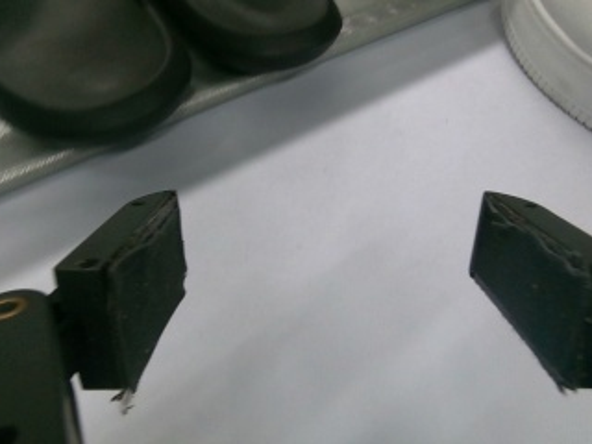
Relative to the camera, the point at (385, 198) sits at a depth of 19.0 cm.
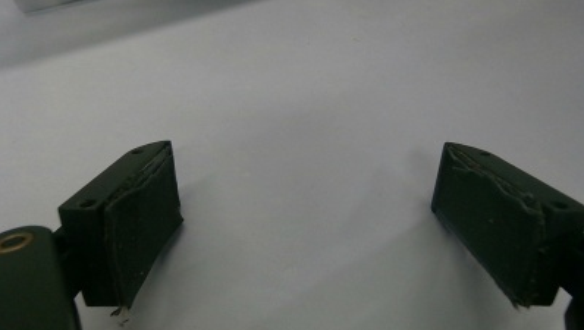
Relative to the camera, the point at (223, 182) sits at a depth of 10.8 cm.
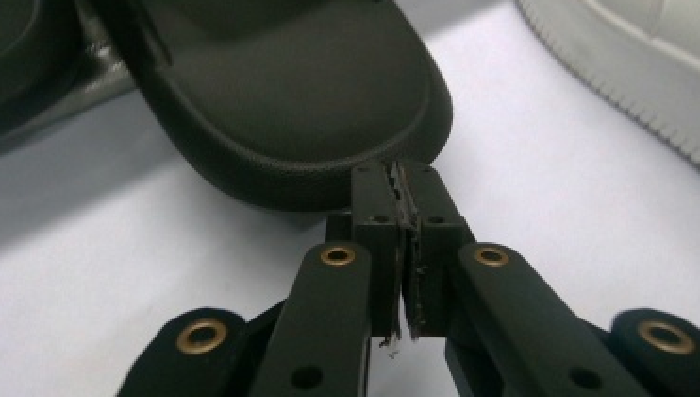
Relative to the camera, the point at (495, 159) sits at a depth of 16.3 cm.
